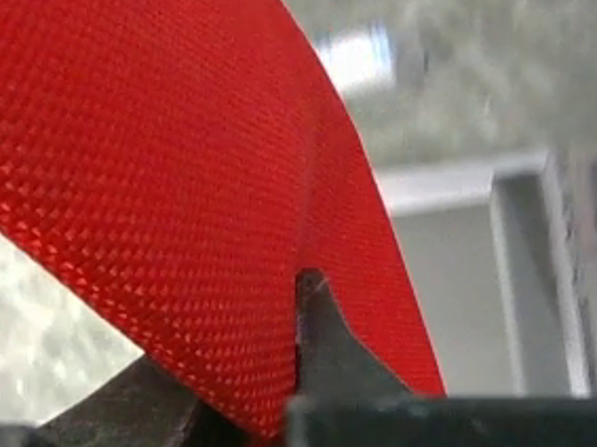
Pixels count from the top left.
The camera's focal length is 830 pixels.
[request] Determine whether point column 570, row 157 is located at a distance greater than 17 inches from the camera. Return a boolean.
[reply] false
[request] Estimate the real-world distance between point column 553, row 3 and point column 526, row 340. Tell me briefly.
[reply] Looks like 6.6 inches.
[request] What's the as-the-crow-flies distance from point column 368, row 222 to point column 570, row 157? Tell me briefly.
[reply] It's about 5.7 inches.
[request] Is the distance from the camera to point column 74, row 98 greater than the distance to point column 553, row 3? Return a boolean.
[reply] false
[request] Could you estimate how far point column 53, row 378 is from the camera? Tell me briefly.
[reply] About 17.1 inches from the camera.
